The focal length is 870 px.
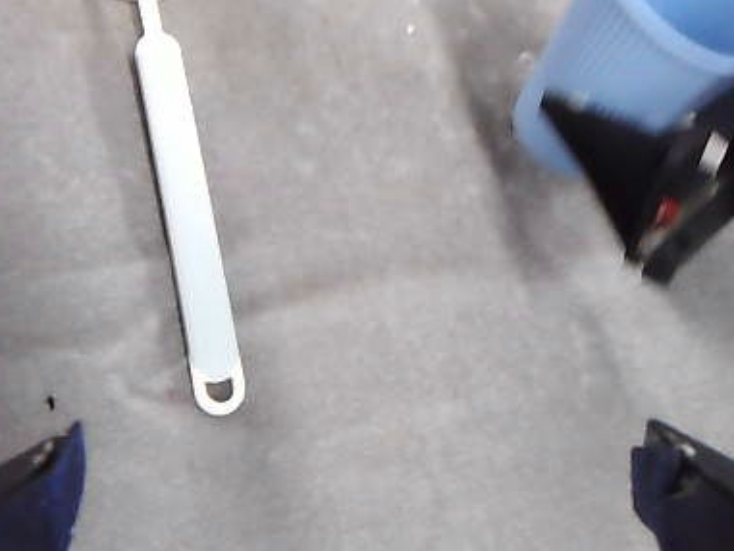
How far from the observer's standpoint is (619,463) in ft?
1.315

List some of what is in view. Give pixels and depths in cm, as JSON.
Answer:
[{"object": "brush", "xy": [164, 141], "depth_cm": 36.0}]

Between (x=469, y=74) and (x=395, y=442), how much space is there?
8.77 inches

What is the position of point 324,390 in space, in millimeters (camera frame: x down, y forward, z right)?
(47, 357, -17)

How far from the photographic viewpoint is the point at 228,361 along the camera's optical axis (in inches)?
13.25

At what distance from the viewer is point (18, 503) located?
0.108m

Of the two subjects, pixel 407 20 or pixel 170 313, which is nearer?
pixel 170 313

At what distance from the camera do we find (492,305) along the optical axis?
16.28 inches

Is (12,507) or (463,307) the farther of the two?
(463,307)

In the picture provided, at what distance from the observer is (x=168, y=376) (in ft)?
1.092

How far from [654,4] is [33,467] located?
382mm

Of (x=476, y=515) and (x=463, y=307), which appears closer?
(x=476, y=515)

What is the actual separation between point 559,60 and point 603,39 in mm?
31

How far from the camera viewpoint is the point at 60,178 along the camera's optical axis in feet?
1.158

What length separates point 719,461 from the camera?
0.116 meters

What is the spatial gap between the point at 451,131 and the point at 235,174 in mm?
126

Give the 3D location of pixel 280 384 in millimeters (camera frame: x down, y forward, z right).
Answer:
(44, 350, -35)

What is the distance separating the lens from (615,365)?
428 mm
